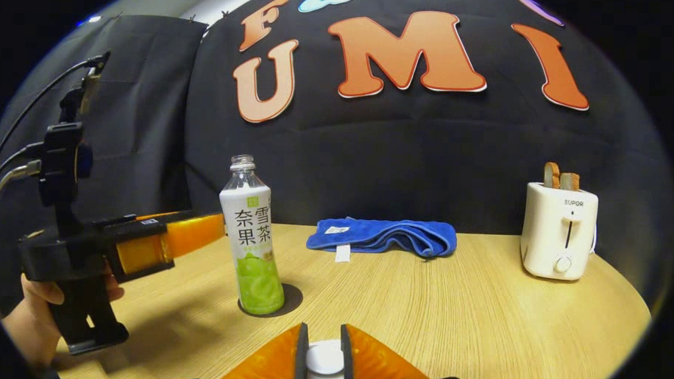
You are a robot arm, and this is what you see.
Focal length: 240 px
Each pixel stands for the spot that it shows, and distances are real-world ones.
The distance from the spot at (472, 160) to the spot at (349, 56) is 40.8 centimeters.
From where the picture was taken, the spot at (246, 304) is about 23.1 centimeters away.
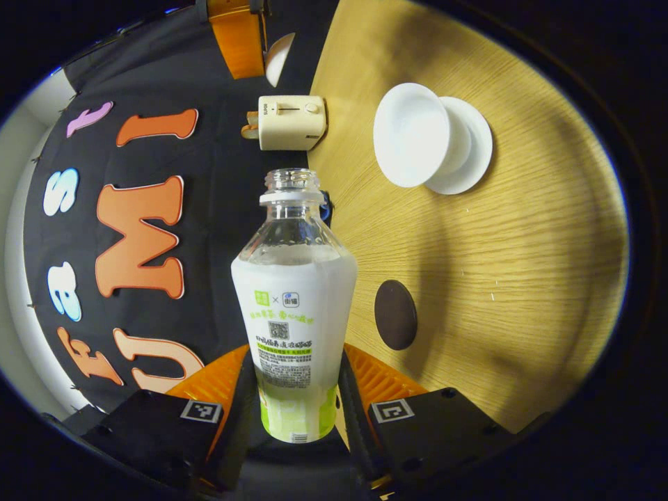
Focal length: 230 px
The distance from the spot at (301, 416) to the spot at (280, 174) is 15.4 centimeters.
From where the picture was taken, the spot at (192, 131) is about 47.5 centimeters away.
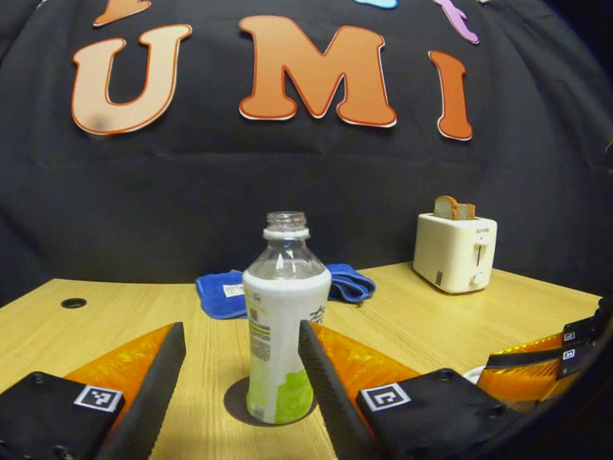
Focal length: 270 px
The distance from the spot at (16, 132) to the spot at (107, 38) is 34.6 centimeters.
From where the picture was taken, the spot at (107, 38) is about 33.3 centimeters away.
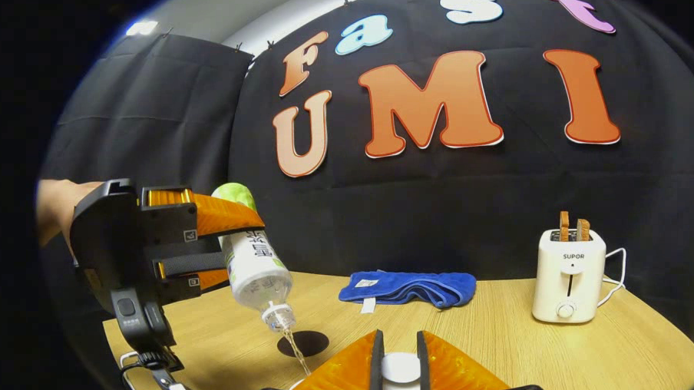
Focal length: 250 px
The distance from the spot at (193, 288) to the spot at (442, 388) is 26.0 centimeters.
From where the picture was taken, the spot at (422, 109) is about 54.4 centimeters away.
